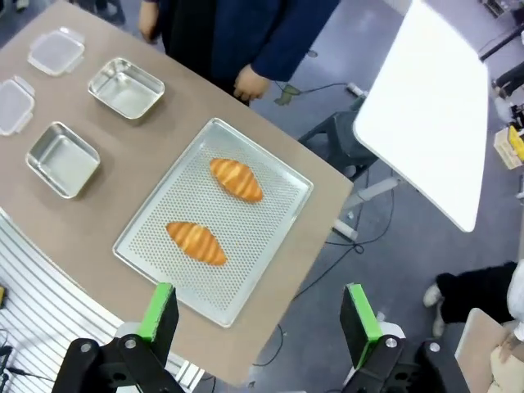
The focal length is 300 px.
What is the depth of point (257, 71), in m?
0.76
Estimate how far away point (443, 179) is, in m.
0.89
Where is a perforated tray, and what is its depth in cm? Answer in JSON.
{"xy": [271, 175], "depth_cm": 72.9}
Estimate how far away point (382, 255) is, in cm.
175.3
